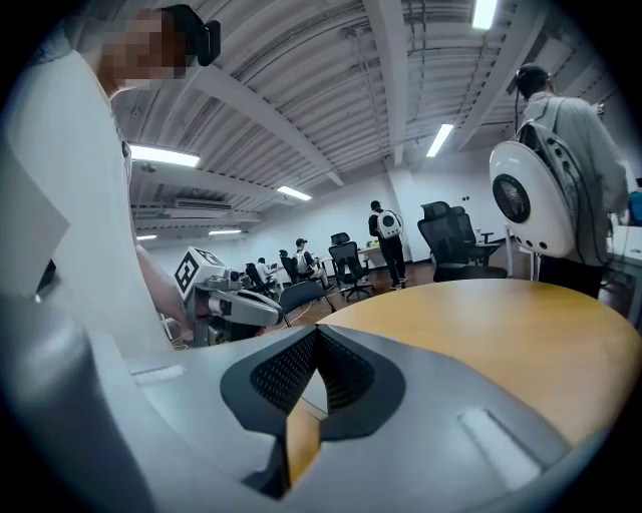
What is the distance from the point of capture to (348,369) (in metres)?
0.072

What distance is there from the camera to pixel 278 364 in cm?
6.5

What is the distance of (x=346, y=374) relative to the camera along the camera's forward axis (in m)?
0.073

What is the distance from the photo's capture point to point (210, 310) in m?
0.181

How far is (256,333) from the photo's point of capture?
0.684 ft

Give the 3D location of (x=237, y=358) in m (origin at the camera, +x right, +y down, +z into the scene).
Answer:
(-0.038, 0.049, 0.056)

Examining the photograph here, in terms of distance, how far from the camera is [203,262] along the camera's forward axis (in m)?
0.190

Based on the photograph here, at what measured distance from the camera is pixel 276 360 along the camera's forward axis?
64mm

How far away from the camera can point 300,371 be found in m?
0.083

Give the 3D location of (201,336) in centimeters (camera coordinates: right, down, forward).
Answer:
(-17.5, 12.3, 17.0)

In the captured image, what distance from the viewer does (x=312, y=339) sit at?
0.094 metres

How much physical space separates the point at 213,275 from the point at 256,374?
0.203 metres

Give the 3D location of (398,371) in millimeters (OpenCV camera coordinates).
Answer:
(33, 51, 51)
